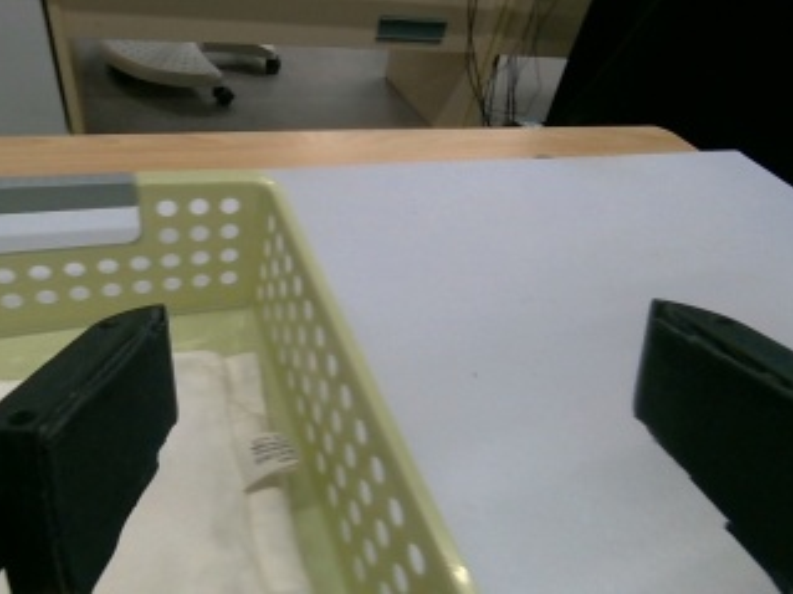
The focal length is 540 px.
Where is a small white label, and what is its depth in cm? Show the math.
Location: (272, 458)
Edge pixels: (244, 467), (290, 444)
Size in the image = sqrt((290 - 244)^2 + (467 - 444)^2) = 51 px
Real size ≈ 2.1 cm
Distance = focal length * real size / size in the image = 540 * 2.1 / 51 = 22.2 cm
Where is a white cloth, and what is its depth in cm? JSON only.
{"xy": [207, 543], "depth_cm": 19.4}
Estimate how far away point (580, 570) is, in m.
0.237
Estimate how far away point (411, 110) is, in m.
1.938
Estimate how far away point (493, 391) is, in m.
0.302
